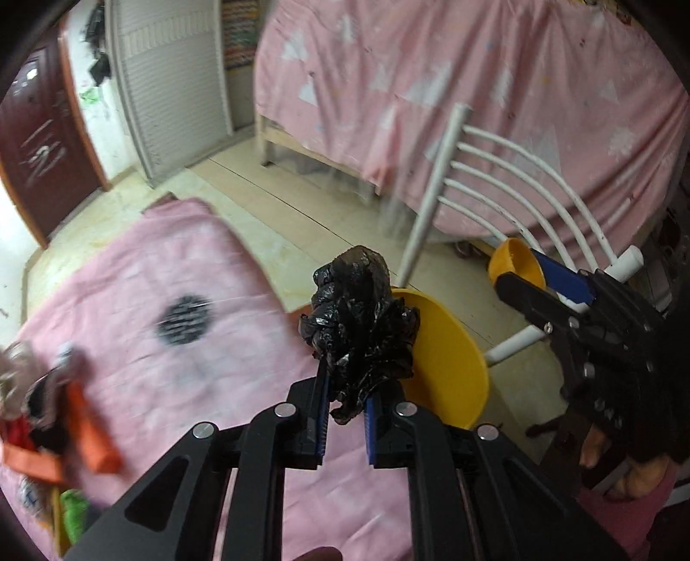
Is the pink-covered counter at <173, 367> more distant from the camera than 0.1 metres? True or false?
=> true
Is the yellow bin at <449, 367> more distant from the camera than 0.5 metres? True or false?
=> false
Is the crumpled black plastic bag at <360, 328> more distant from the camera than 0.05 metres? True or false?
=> true
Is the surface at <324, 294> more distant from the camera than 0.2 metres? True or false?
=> false
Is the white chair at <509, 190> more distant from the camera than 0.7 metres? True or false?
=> false
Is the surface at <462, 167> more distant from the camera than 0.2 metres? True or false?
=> true
